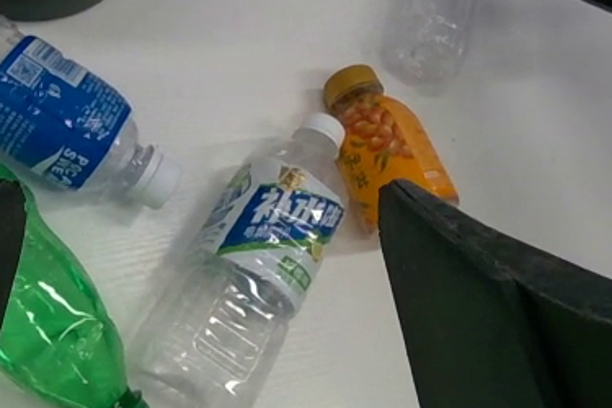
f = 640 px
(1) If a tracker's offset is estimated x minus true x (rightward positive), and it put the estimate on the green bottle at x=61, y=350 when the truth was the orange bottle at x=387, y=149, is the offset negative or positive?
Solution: Negative.
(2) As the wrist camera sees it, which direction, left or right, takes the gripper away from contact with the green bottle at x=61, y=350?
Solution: Right.
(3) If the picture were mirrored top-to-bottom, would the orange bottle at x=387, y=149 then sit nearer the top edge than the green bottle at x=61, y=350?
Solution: No.
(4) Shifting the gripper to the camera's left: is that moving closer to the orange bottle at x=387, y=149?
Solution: No.
